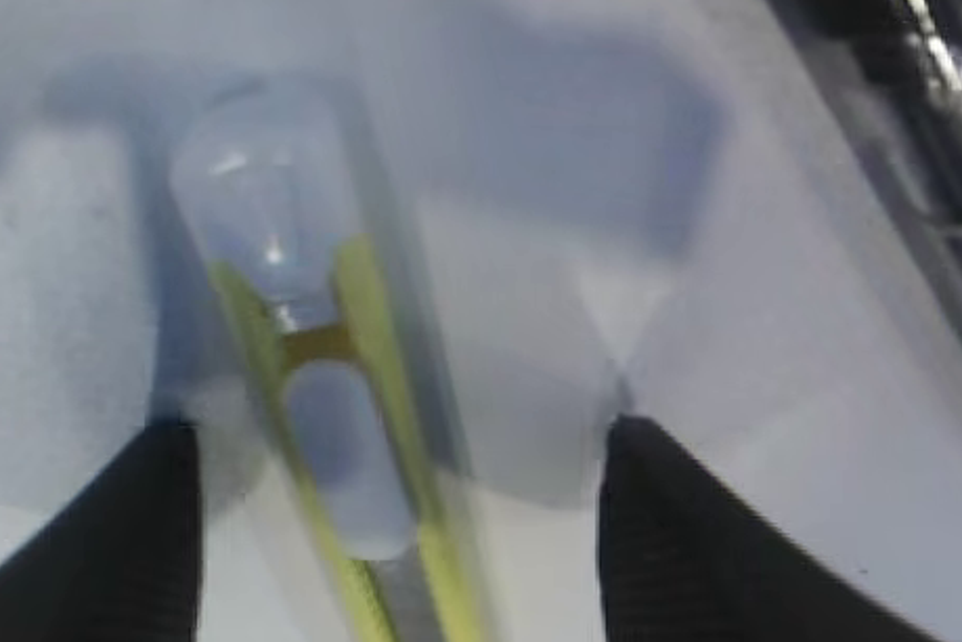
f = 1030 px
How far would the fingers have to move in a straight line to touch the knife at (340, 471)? around 1.5 centimetres
